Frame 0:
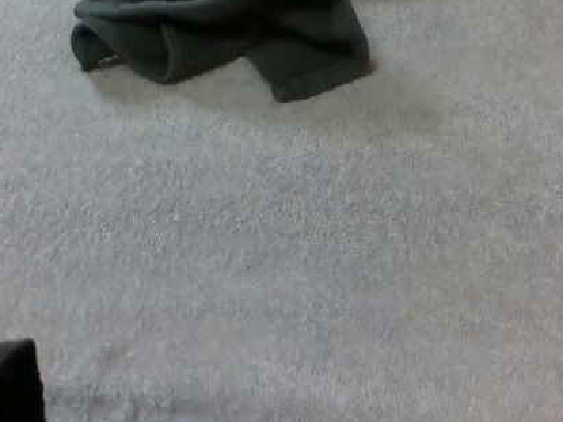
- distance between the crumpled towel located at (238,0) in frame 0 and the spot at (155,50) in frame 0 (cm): 6
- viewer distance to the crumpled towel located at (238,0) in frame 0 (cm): 51
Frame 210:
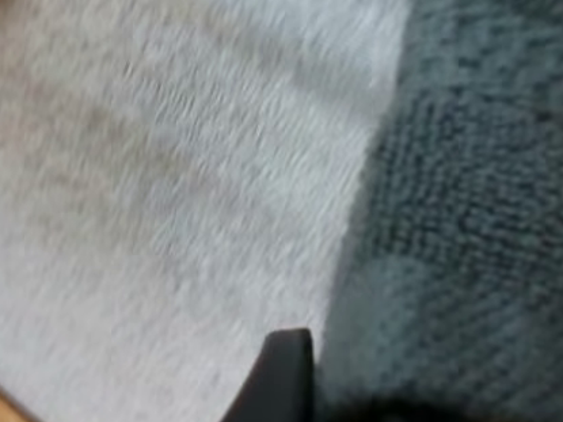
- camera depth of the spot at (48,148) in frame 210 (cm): 30
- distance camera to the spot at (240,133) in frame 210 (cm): 26
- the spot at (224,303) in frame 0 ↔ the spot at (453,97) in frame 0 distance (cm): 19
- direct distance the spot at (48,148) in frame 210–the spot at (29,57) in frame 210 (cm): 3
